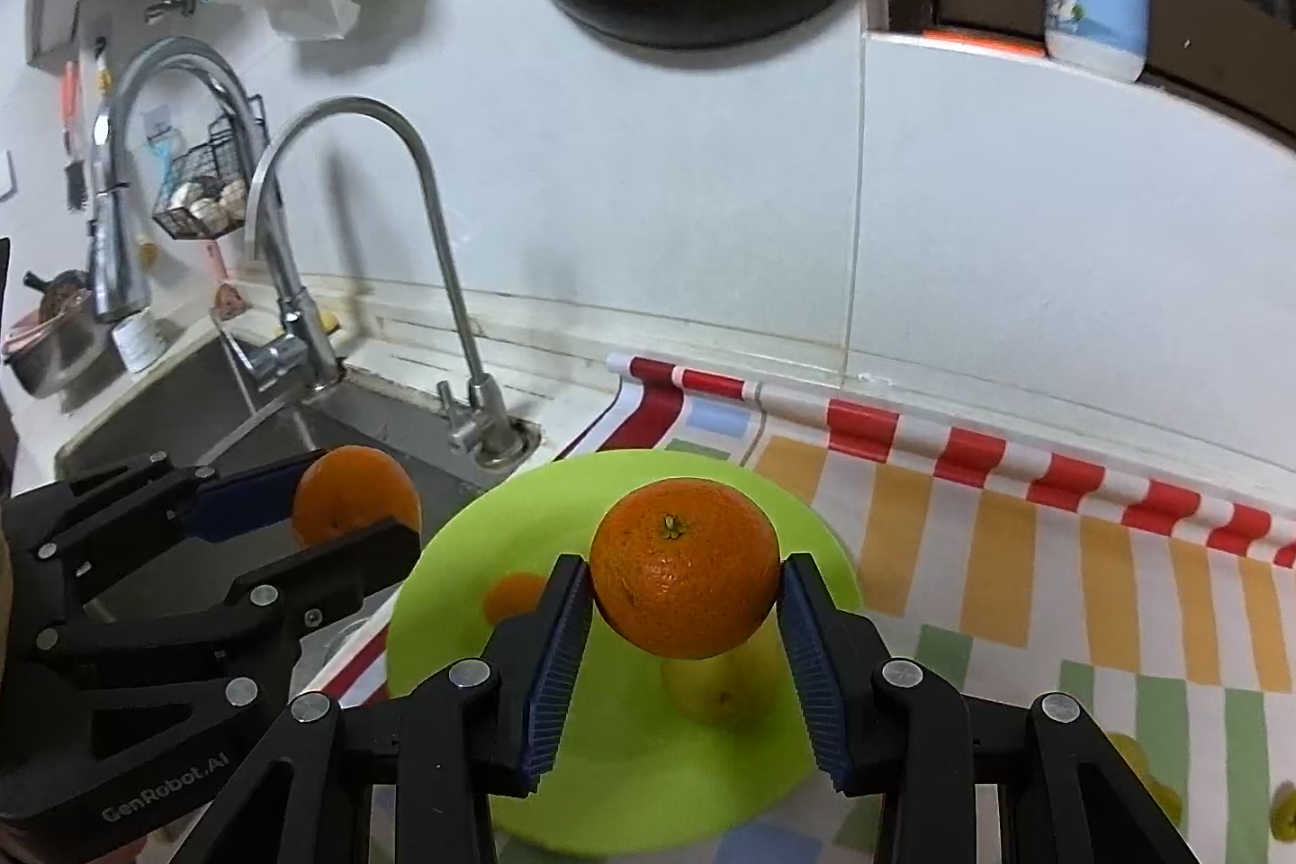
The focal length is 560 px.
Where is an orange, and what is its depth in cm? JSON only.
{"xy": [683, 556], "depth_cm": 10.5}
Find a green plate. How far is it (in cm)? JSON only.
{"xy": [643, 776], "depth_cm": 18.3}
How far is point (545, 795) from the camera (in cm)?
17.2
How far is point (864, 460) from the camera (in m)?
0.336
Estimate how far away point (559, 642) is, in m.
0.091
